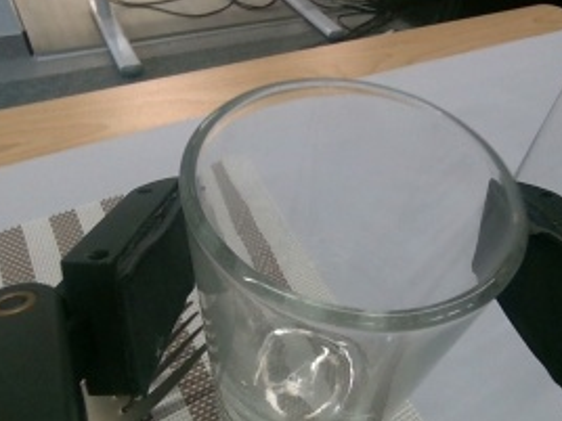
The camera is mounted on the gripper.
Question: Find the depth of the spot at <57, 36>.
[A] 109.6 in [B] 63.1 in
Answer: B

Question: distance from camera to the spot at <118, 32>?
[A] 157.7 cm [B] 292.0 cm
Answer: A

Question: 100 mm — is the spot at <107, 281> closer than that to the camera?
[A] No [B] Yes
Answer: B

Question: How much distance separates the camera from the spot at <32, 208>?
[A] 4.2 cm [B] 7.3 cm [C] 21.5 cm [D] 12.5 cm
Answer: C

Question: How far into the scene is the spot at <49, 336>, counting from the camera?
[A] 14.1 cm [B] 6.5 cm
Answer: B

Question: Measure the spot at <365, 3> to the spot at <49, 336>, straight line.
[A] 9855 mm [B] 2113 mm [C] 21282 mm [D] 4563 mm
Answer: B

